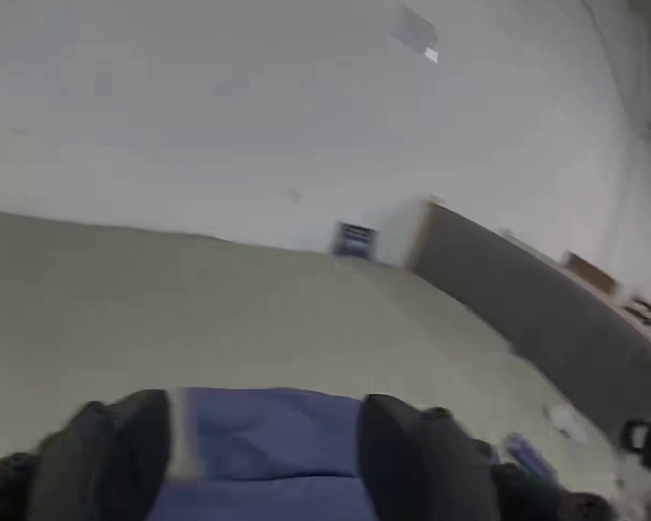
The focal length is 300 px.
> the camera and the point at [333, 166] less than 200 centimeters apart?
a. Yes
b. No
a. Yes
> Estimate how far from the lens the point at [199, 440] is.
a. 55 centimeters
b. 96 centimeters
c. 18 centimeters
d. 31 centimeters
d. 31 centimeters
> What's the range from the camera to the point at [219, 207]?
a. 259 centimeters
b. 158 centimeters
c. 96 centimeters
c. 96 centimeters
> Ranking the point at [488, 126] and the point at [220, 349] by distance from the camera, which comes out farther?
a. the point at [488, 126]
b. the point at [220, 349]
a. the point at [488, 126]
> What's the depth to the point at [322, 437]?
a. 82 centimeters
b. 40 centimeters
b. 40 centimeters
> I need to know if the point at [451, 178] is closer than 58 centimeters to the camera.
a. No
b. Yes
a. No
